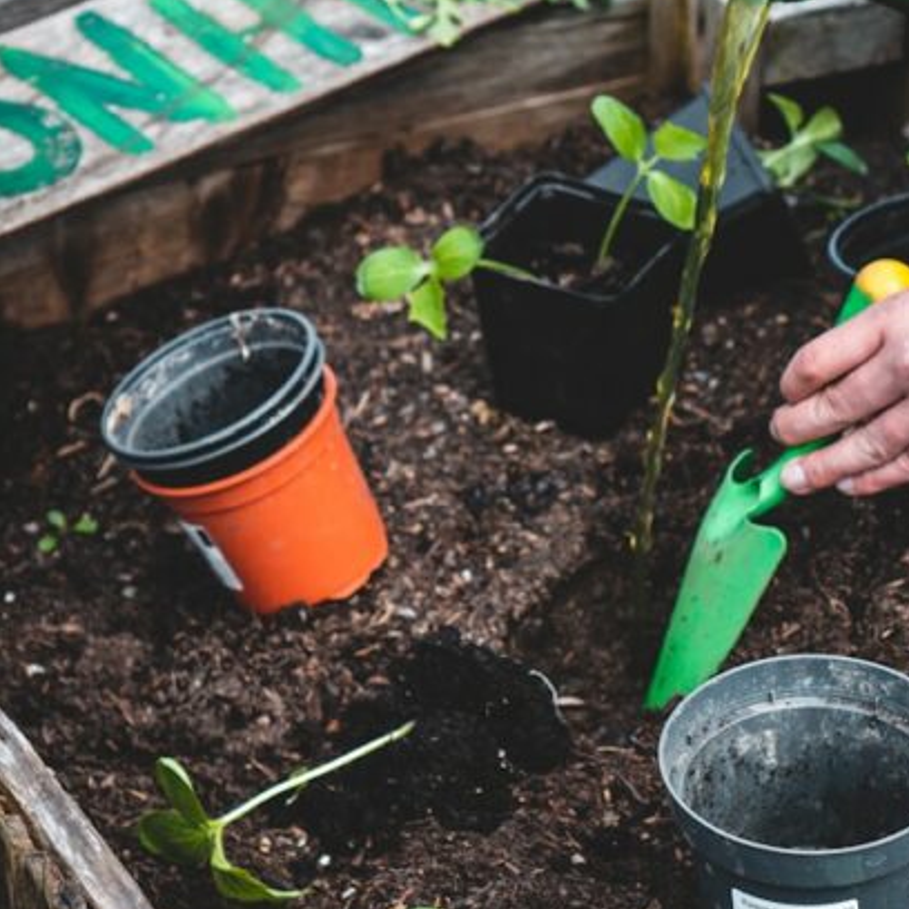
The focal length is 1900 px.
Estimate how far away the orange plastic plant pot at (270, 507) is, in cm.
221.7
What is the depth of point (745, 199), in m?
2.566
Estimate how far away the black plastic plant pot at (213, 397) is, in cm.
226.0
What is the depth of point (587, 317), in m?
2.434
